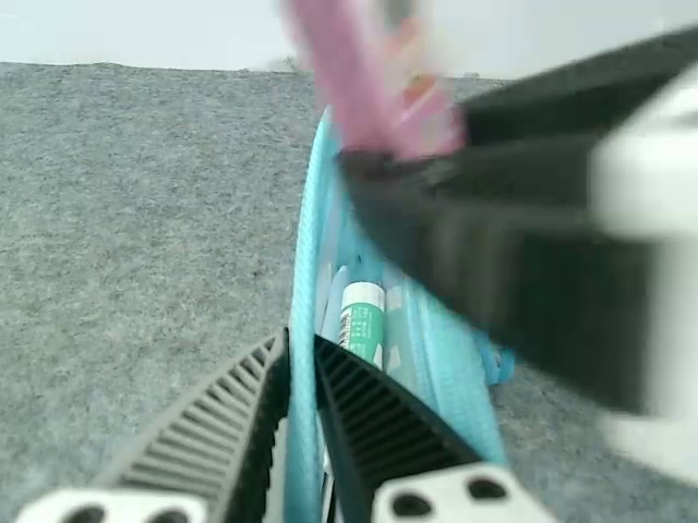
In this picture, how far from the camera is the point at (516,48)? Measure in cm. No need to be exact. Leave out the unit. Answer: 57
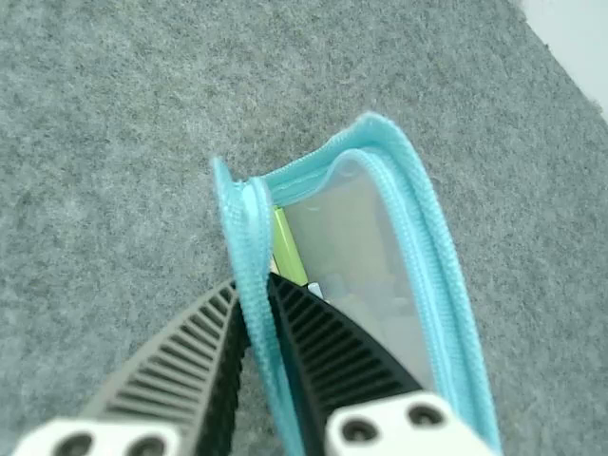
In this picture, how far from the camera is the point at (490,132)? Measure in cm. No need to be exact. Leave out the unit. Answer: 27
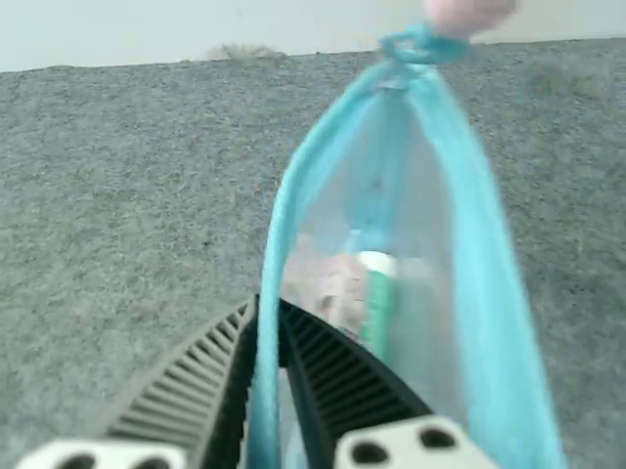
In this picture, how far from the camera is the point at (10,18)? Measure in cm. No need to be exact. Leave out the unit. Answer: 52
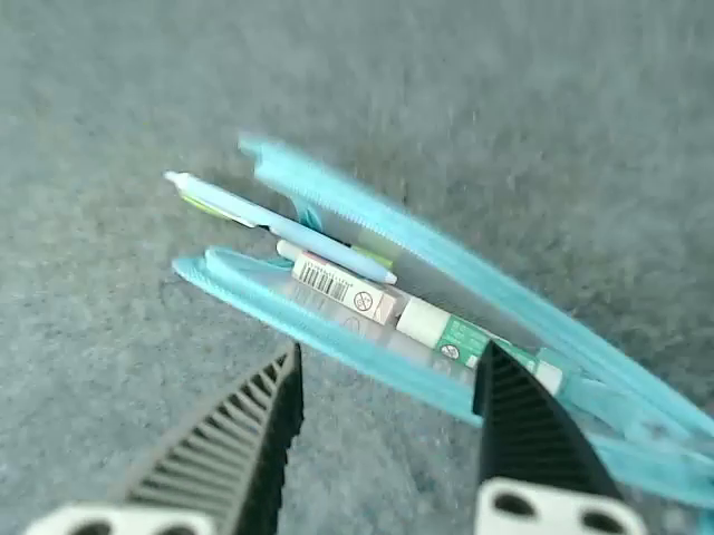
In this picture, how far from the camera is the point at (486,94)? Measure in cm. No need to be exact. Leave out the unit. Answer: 27
